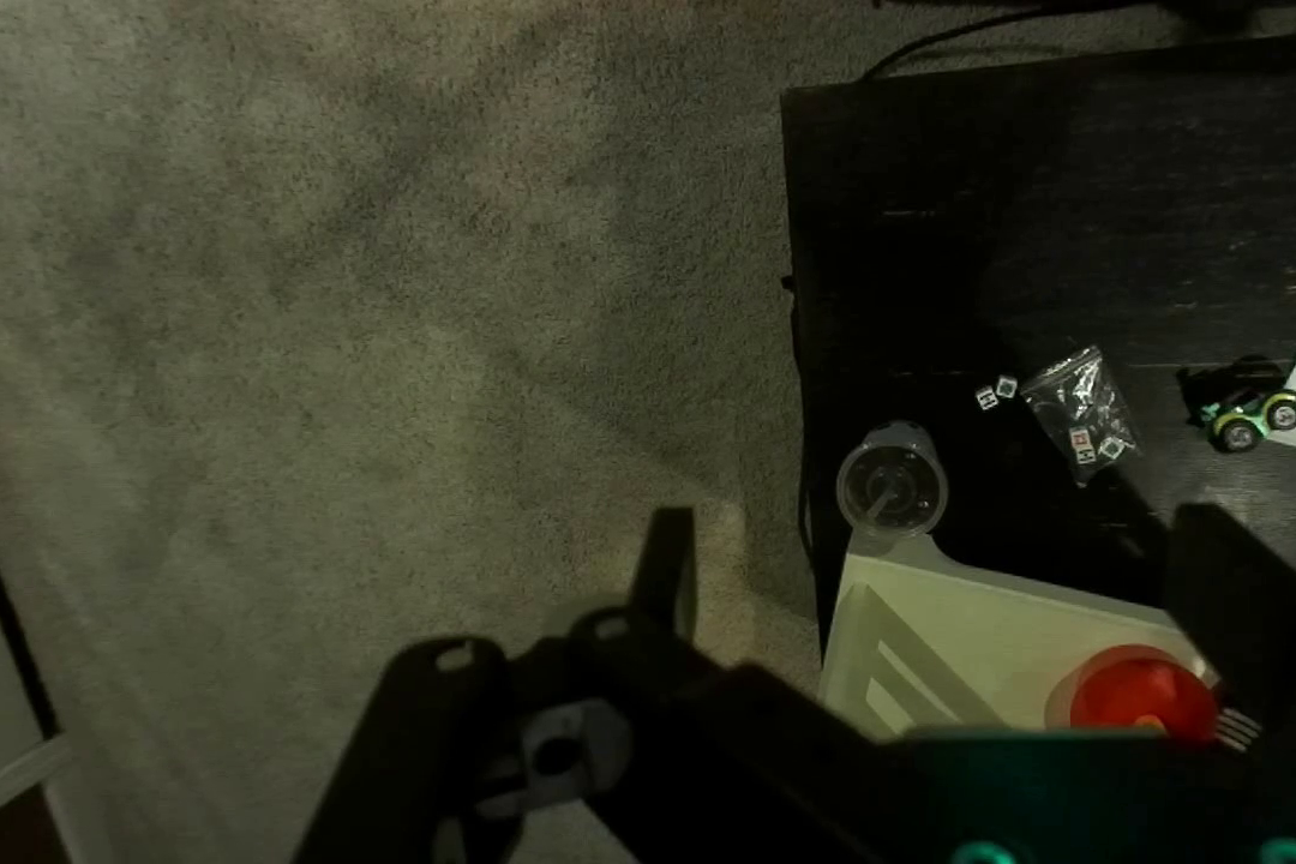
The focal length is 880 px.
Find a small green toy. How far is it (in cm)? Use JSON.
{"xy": [1240, 418], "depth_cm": 74.0}
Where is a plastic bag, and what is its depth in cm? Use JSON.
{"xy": [1075, 400], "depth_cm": 81.3}
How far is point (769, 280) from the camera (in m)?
1.292
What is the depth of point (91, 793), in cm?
194.5
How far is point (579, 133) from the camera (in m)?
1.283
